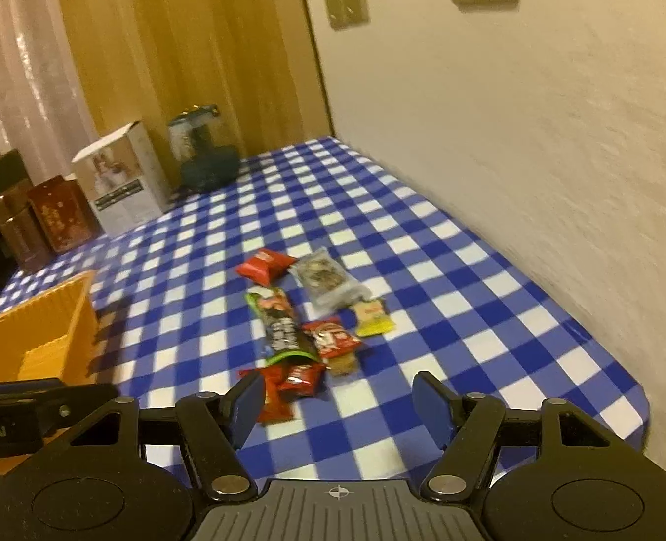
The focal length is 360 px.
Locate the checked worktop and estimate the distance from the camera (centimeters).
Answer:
[463,294], 32.2 centimeters

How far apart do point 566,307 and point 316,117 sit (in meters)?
0.684

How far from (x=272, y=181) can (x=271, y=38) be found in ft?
1.093

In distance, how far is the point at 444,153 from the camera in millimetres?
405

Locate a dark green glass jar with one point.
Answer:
(204,151)

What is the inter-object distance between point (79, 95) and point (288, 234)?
1475 millimetres

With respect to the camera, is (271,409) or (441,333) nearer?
(271,409)

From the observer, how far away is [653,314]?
0.179m

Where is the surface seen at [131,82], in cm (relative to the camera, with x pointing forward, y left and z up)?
(61.8, 42.1, 39.8)

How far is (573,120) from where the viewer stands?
0.204 m

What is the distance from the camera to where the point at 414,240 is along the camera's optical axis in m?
0.407

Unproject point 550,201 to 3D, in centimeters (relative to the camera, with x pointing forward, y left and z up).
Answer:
(26.2, -17.7, 5.9)

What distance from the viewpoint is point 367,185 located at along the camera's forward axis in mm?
552

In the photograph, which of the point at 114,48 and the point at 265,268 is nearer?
the point at 265,268

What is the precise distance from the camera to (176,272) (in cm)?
47.0

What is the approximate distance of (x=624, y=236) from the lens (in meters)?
0.193

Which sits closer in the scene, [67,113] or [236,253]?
[236,253]

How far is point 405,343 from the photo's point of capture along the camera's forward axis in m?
0.291

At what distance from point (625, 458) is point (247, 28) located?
33.05 inches
